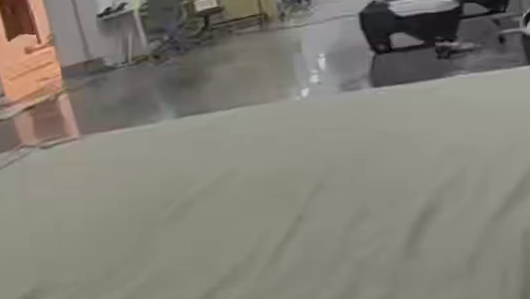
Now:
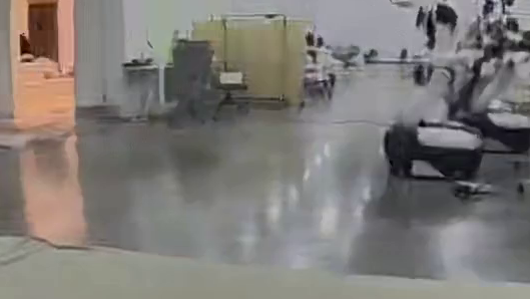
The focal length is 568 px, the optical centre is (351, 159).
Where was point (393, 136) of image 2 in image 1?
[367, 15]
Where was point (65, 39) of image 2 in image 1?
[37, 9]
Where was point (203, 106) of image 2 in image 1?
[185, 37]
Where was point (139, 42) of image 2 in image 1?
out of view
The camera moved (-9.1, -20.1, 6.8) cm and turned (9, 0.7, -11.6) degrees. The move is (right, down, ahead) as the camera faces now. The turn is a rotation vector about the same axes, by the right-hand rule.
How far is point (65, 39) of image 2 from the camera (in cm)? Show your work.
Match in image 1: (37, 9)
Lens distortion: too large to triangulate
Depth by eye ≈ 705.2 cm
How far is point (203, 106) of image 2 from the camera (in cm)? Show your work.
Match in image 1: (185, 37)
Lens distortion: too large to triangulate
Depth by eye ≈ 703.2 cm
